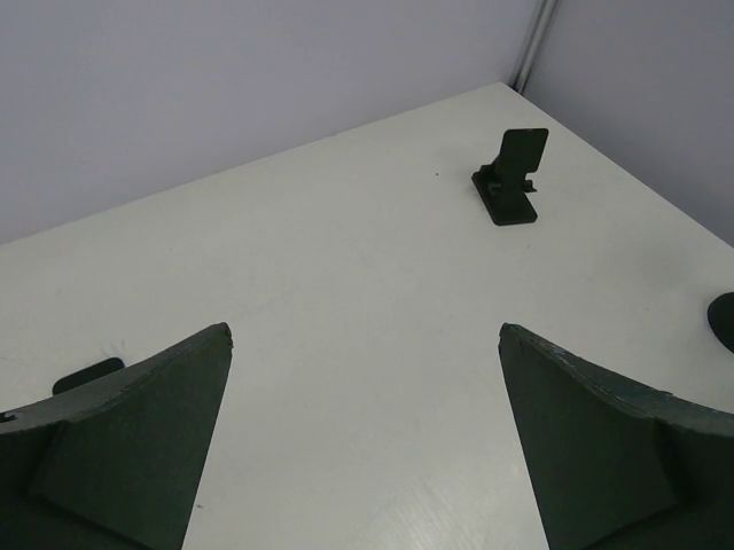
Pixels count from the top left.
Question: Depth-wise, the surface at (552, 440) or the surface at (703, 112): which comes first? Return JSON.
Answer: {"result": "surface at (552, 440)"}

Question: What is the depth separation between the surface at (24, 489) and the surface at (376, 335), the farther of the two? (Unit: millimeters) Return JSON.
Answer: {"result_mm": 482}

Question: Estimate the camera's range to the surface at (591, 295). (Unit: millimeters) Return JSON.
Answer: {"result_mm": 606}

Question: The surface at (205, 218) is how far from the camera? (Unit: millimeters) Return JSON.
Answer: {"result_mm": 629}

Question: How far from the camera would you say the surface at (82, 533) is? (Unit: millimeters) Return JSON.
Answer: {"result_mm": 75}

